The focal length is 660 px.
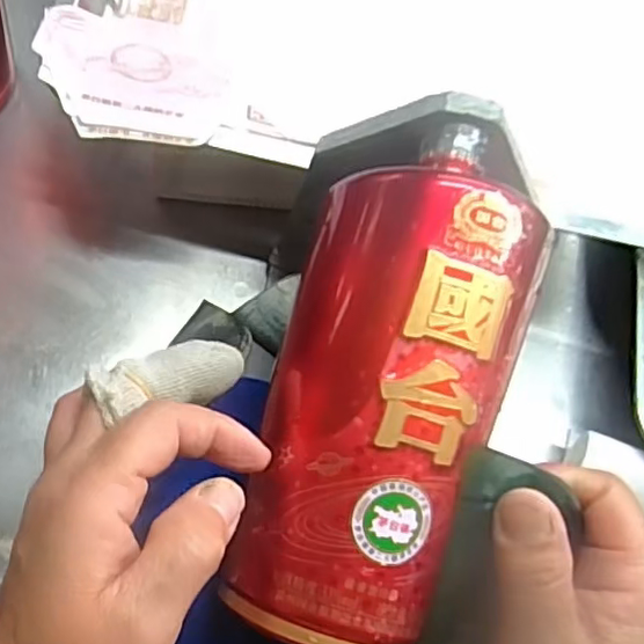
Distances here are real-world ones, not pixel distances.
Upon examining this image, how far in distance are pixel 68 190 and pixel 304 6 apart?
0.165m

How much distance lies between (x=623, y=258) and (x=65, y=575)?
1.167 feet

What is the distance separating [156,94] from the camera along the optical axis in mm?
329

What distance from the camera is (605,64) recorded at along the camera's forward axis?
0.440 meters

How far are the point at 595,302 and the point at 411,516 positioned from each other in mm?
244

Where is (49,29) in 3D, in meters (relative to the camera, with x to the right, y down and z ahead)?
(-0.133, -0.138, 0.320)

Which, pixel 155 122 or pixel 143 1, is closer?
pixel 155 122

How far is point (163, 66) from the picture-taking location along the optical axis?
1.146ft

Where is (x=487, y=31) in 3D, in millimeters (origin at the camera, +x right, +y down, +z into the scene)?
(83, -157, 438)

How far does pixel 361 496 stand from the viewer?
0.718 feet

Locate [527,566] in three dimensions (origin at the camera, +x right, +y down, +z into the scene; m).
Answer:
(0.065, 0.083, 0.229)

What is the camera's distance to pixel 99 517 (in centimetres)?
17.6

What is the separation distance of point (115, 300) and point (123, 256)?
29 mm

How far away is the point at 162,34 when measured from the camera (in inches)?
14.33

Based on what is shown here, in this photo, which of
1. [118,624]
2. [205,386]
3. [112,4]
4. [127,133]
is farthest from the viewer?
[112,4]

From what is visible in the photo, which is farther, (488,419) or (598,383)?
(598,383)

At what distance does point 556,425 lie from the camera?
0.409 m

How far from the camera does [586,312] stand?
42.6 centimetres

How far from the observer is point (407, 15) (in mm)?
429

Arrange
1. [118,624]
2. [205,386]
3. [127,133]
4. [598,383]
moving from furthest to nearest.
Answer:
[598,383] > [127,133] > [205,386] > [118,624]

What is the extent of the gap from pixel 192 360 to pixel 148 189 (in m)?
0.187

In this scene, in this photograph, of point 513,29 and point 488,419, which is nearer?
point 488,419

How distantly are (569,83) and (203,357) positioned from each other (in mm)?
296
